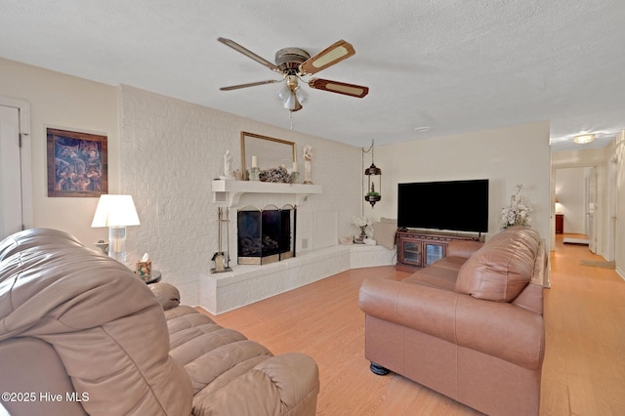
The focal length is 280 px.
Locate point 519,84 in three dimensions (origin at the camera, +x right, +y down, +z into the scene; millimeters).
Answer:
(1975, -1181, 2705)

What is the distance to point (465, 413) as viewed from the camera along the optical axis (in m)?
1.72

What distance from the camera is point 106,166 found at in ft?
8.87

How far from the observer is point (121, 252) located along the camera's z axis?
2.54 m

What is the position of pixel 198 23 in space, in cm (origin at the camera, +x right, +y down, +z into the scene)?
(-72, -117, 179)

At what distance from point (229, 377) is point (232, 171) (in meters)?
2.77

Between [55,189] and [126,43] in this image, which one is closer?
[126,43]

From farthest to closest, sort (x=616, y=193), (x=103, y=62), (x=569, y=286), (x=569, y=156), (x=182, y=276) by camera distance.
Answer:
(x=569, y=156) → (x=616, y=193) → (x=569, y=286) → (x=182, y=276) → (x=103, y=62)

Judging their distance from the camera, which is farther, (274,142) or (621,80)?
(274,142)

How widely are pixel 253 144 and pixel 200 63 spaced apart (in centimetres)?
165

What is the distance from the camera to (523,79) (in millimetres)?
2594

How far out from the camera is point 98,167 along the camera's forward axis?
265 cm

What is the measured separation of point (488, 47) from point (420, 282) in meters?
1.92

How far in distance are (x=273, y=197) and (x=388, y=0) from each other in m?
3.03

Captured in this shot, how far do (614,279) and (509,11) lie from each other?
192 inches

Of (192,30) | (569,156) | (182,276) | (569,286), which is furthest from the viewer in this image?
(569,156)

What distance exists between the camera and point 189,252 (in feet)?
10.8

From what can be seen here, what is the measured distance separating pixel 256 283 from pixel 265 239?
664 mm

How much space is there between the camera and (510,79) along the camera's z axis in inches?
102

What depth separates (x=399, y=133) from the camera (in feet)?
15.4

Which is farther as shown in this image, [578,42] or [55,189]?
[55,189]

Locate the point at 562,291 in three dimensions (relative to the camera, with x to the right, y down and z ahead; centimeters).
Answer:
(343, 114, 387)

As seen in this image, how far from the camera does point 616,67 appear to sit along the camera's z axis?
2.35m
